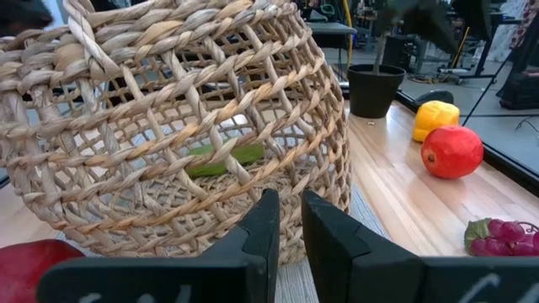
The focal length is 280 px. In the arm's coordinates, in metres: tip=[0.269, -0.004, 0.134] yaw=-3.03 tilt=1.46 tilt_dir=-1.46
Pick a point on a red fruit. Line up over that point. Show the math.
Red fruit: pixel (451, 148)
Where the gripper would land: below the picture
Offset right in the picture ≈ 0.236 m
Offset up in the picture ≈ 0.239 m
Picture right, in the arm's axes = (cos(yaw), sin(yaw)) = (cos(-3.03), sin(-3.03)) = (-0.994, -0.111)
Picture up, in the arm's axes = (-sin(yaw), cos(yaw)) = (0.111, -0.994)
Move = offset right × picture right + offset up × picture up = 0.236 × (-0.994, -0.111) + 0.239 × (0.111, -0.994) = (-0.208, -0.264) m
New position = tip + move = (0.269, -0.004) + (-0.208, -0.264) = (0.061, -0.268) m
Length of the move = √((-0.208)² + (-0.264)²) = 0.336 m
Lined up before the move (within 0.02 m)? 0.336 ≥ 0.02, so no
